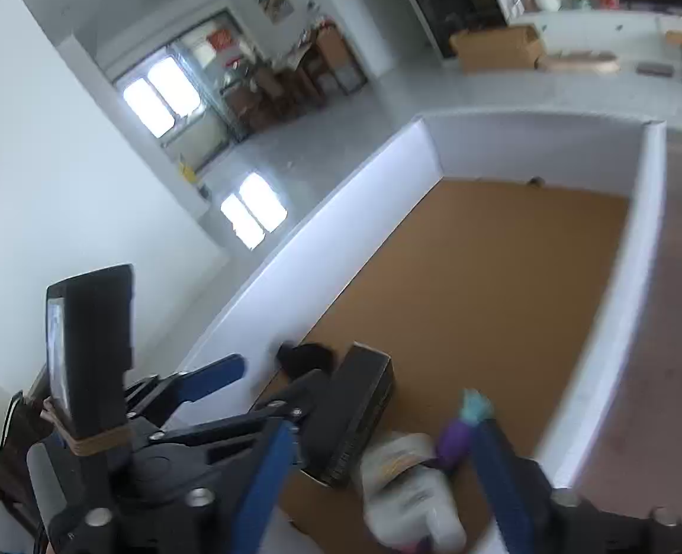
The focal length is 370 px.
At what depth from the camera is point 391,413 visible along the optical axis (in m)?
0.272

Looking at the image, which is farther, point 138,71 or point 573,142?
point 138,71

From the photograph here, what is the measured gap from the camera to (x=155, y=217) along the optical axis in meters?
1.710

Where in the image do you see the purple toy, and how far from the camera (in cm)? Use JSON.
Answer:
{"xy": [459, 435], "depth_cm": 22.1}

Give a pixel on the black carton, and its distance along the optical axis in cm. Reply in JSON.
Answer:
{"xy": [356, 417], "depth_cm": 20.8}

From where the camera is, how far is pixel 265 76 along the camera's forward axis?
13.226ft

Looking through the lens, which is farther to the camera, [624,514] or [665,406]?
[665,406]

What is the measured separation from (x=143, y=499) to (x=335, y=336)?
0.906ft

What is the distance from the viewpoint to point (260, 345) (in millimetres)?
353

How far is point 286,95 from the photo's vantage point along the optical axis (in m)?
4.159

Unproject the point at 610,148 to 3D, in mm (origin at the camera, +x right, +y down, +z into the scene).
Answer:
(255, -140, 272)

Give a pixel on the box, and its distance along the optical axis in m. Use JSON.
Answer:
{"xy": [640, 234], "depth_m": 0.158}

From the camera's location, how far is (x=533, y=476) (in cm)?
7.2

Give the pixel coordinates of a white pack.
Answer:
(415, 494)

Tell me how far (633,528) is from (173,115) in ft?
17.938

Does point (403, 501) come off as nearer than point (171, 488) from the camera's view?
No

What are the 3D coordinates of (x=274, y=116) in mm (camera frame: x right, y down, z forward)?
(-906, -2134, 4476)

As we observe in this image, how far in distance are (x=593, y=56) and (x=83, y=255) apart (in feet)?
11.026

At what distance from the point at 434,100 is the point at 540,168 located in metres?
2.430

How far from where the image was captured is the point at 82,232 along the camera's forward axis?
147.0cm

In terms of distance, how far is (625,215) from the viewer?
0.276 m
